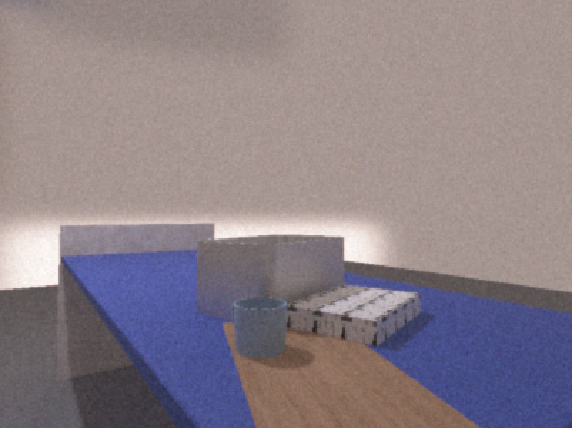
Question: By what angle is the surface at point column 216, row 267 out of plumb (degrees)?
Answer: Approx. 0°

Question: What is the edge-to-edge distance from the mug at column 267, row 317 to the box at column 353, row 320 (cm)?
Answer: Approx. 8 centimetres

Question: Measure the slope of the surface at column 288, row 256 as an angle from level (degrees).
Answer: Approx. 90°

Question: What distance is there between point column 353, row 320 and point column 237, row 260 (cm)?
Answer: Approx. 24 centimetres

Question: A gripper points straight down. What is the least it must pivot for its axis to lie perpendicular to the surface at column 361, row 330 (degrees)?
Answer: Approx. 90°

